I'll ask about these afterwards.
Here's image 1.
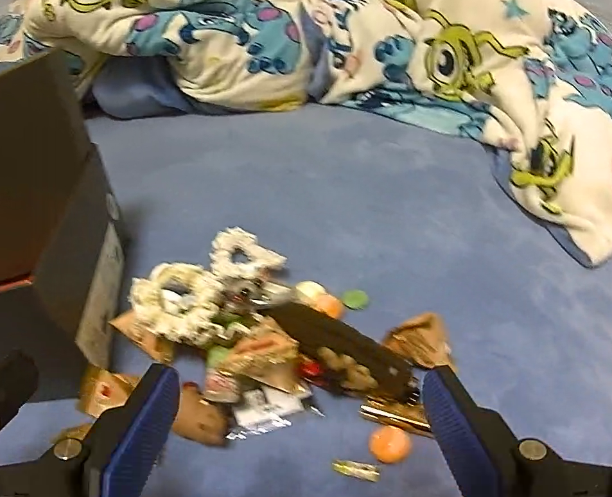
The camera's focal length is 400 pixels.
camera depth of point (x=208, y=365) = 262 millimeters
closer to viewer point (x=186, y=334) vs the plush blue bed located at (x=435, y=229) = point (x=186, y=334)
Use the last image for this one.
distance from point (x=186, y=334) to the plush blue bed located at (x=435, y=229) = 270 millimeters
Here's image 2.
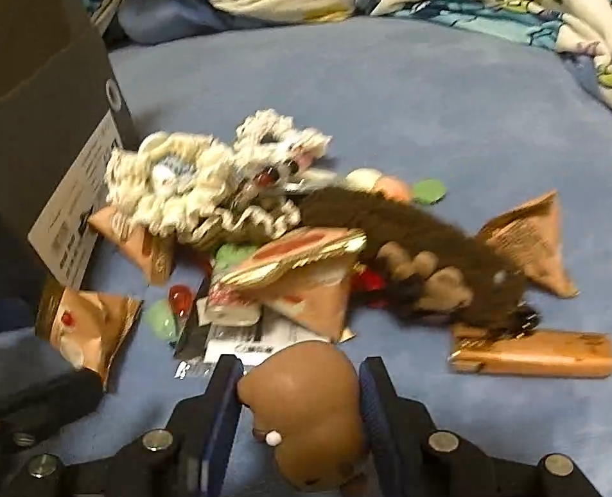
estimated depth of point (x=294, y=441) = 95 millimeters
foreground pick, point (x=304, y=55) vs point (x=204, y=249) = point (x=204, y=249)
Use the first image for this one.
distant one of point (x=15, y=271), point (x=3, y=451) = point (x=15, y=271)
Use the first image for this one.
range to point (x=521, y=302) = 313 millimeters
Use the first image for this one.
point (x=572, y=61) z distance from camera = 478 millimeters
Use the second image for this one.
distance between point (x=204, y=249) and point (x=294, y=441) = 116 millimeters
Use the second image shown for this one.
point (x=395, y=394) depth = 95 millimeters
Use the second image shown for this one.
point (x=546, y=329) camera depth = 155 millimeters
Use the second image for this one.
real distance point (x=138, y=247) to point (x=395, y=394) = 164 millimeters
